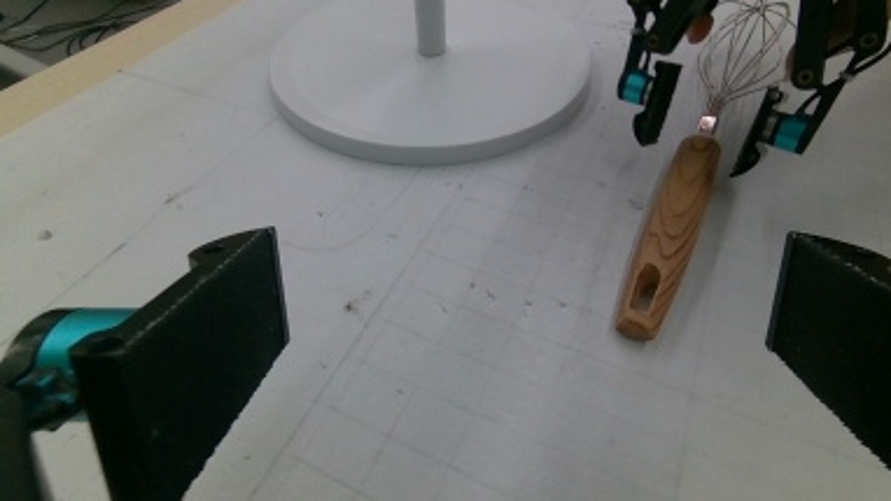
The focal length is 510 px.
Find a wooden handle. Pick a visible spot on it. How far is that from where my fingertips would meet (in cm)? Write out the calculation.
Where the fingertips would meet: pixel (521, 250), depth ≈ 11.2 cm
Wooden handle: pixel (670, 234), depth ≈ 21.8 cm
Ahead = object depth - fingertip depth = 21.8 - 11.2 = 10.6 cm
Right of the fingertips ≈ 7.5 cm
Down from the fingertips ≈ -0.1 cm
Total distance = sqrt(ahead^2 + right^2 + down^2) = sqrt(10.6^2 + 7.5^2 + (-0.1)^2) = 13.0 cm
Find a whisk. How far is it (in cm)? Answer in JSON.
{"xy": [742, 52], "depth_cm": 36.9}
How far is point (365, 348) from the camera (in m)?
0.20
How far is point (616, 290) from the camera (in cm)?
22.0
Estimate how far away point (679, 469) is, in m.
0.17
